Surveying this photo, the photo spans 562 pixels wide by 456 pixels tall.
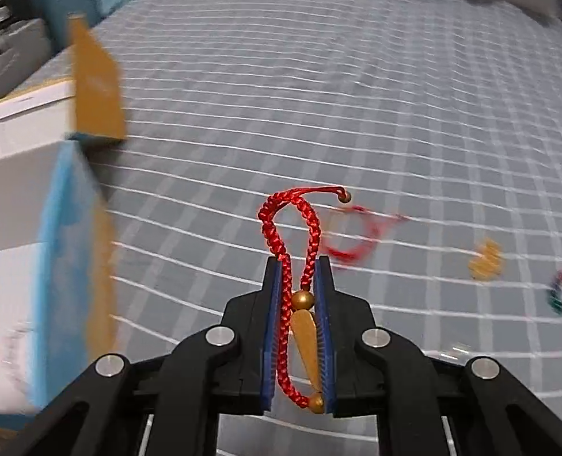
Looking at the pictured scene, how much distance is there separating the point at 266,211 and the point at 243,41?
713mm

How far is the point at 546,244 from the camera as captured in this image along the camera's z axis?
1.020 feet

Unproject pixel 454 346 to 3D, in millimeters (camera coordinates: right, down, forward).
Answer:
(139, 102, 256)

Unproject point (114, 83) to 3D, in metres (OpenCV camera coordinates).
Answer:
(-0.235, -0.193, 0.425)

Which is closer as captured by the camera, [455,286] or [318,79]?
[455,286]

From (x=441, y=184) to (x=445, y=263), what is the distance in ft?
0.391

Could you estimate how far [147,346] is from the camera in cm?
27.6

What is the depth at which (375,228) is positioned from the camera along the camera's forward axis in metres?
0.348

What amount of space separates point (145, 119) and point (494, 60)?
73.5 centimetres

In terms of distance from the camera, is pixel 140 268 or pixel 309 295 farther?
pixel 140 268

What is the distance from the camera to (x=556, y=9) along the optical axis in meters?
0.705

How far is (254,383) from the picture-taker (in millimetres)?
68

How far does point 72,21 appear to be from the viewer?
251 mm

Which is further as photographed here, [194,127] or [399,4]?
[399,4]

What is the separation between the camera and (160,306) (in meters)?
0.300

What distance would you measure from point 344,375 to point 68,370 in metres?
0.190

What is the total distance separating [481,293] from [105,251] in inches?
13.92

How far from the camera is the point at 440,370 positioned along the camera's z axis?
0.069 m

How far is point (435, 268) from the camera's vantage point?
1.017ft

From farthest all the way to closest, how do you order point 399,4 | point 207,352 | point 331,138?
1. point 399,4
2. point 331,138
3. point 207,352

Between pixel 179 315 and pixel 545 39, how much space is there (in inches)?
40.98

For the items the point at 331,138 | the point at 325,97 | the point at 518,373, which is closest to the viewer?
the point at 518,373

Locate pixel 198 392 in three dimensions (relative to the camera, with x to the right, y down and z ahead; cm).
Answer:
(-1.6, 3.2, 6.2)
